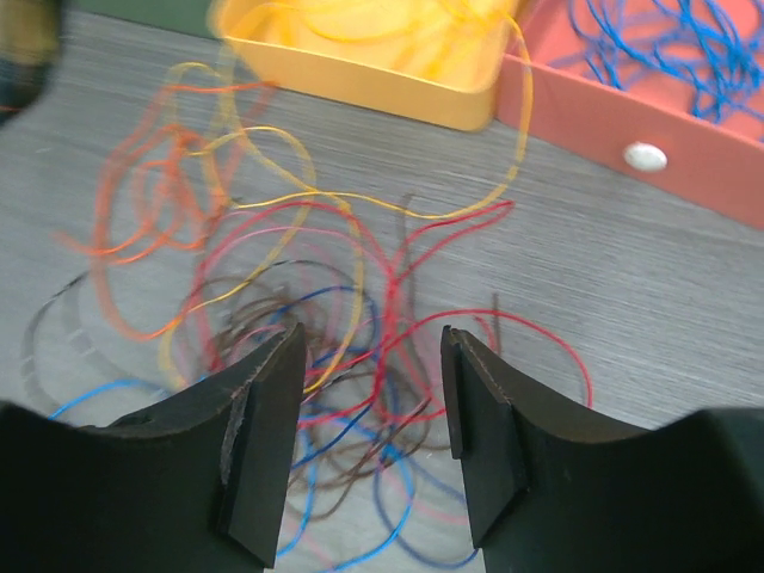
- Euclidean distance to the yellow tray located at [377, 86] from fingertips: 8 inches.
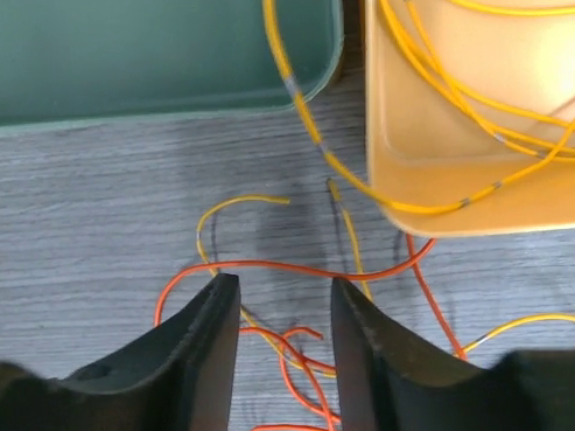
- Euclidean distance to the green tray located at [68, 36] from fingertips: 4 inches.
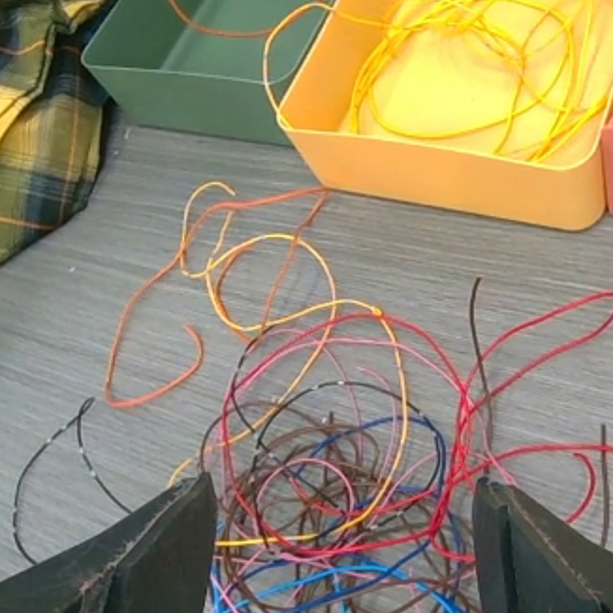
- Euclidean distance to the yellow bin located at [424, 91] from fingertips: 15 inches.
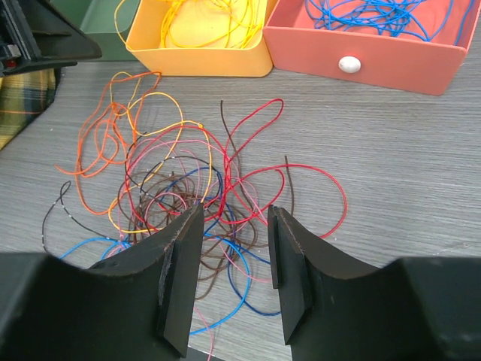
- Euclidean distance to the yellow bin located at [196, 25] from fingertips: 14 inches.
